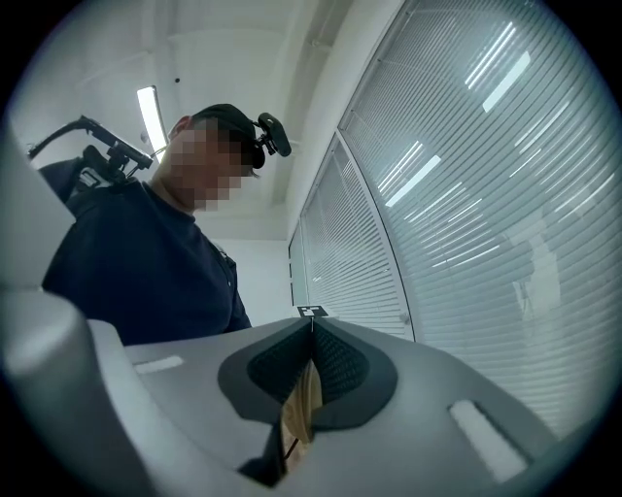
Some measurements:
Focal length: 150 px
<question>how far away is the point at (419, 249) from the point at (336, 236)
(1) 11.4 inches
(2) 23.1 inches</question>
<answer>2</answer>
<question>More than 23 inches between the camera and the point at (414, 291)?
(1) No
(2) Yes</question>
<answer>1</answer>
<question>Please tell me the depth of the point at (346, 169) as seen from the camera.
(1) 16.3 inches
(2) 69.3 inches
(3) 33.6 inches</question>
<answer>3</answer>
